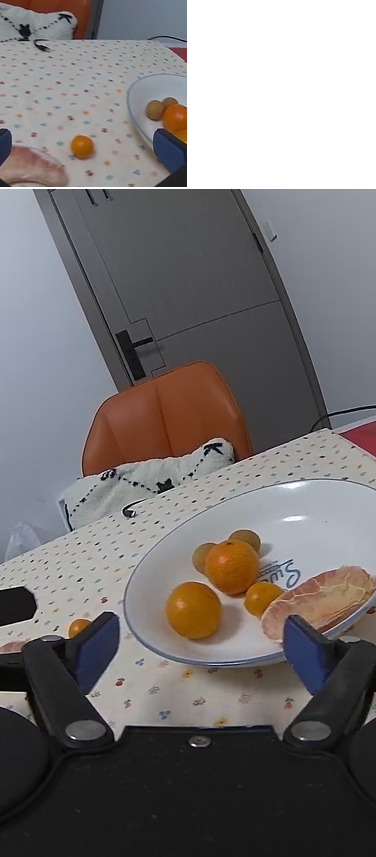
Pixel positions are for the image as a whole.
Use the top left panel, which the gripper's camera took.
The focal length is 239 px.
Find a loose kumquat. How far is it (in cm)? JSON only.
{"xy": [82, 146], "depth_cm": 24.7}
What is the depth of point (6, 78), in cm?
36.6
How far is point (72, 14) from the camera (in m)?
0.834
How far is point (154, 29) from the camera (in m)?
1.352
